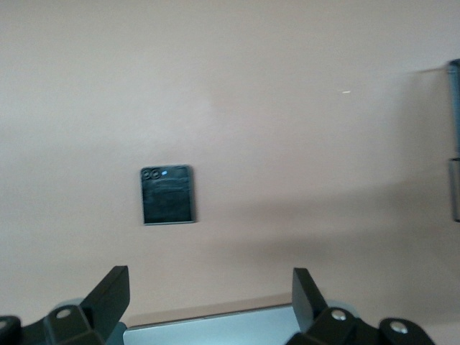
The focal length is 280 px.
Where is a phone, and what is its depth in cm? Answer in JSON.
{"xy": [168, 203], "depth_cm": 40.4}
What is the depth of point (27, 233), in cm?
41.5
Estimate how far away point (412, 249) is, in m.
0.398
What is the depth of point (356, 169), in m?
0.394
